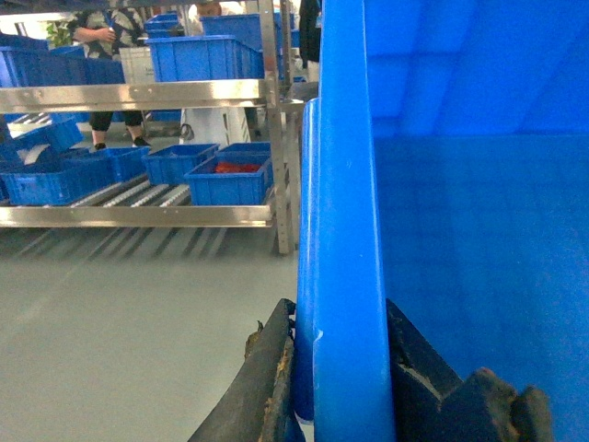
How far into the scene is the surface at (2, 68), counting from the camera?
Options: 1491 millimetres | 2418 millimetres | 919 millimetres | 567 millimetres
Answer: 1491 millimetres
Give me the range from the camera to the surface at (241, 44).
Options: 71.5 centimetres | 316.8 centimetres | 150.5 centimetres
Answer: 150.5 centimetres
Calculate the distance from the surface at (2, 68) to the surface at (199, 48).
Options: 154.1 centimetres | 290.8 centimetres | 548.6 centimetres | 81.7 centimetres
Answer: 81.7 centimetres
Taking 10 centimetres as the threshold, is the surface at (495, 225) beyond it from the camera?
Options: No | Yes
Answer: Yes
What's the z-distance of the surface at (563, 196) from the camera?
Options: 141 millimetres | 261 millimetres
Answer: 261 millimetres
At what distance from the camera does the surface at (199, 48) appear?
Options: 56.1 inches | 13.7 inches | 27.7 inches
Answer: 56.1 inches
